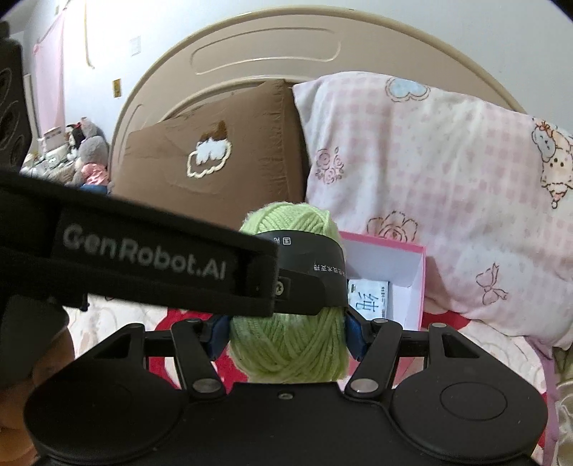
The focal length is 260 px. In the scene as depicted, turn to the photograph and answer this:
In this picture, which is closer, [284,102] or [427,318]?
[427,318]

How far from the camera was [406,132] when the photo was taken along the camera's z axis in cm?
37.4

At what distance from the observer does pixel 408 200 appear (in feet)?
1.369

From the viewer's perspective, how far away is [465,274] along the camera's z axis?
1.236 feet

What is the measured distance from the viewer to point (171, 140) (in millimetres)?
640

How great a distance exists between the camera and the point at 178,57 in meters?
0.564

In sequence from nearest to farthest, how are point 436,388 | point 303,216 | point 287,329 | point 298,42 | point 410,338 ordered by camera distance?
1. point 436,388
2. point 410,338
3. point 287,329
4. point 303,216
5. point 298,42

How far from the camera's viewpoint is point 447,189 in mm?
369

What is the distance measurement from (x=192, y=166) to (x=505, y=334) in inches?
29.85

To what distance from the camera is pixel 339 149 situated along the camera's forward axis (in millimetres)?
444

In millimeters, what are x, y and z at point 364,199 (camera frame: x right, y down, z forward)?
(141, -85, 452)

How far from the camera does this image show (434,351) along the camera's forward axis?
70 millimetres

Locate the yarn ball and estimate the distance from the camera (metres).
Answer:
(287,355), 0.115 metres

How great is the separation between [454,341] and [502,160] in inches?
15.68

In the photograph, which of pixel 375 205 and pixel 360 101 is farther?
pixel 375 205

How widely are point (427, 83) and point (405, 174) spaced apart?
0.188 metres

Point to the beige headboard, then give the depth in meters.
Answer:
(265,47), 0.468 meters

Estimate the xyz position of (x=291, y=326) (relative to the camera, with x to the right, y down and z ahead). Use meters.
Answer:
(0.003, 0.035, 0.114)

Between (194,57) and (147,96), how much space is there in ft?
0.842
